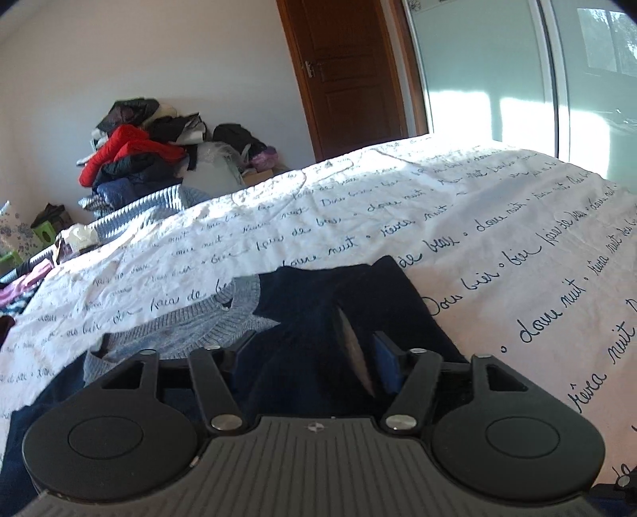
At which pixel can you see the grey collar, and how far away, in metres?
[207, 318], 0.238 metres

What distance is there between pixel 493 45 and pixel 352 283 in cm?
110.9

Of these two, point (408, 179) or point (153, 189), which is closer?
point (408, 179)

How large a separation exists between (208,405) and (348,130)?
2.570 meters

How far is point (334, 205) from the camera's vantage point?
0.381 metres

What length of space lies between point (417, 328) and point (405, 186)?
0.877ft

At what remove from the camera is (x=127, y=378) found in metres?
0.077

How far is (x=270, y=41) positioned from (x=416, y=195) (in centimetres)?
230.2

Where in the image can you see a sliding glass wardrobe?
[497, 80]

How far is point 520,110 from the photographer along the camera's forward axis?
733mm

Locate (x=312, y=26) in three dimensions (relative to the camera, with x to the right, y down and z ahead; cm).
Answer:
(-1.3, -192.6, 180.7)

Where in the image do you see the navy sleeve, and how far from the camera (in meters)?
(302, 318), 0.208 meters

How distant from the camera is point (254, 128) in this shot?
2.144m

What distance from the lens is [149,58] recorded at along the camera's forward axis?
1.622m

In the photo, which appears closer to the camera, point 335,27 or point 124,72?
point 124,72

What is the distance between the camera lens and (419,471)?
0.136 ft

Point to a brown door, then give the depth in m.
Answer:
[350, 75], 2.093 m

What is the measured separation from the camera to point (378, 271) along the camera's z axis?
22.2 cm

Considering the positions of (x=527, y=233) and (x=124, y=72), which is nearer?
(x=527, y=233)

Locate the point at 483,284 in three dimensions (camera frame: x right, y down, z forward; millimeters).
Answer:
(127, 13, 198)

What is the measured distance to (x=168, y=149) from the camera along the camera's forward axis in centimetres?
158.8
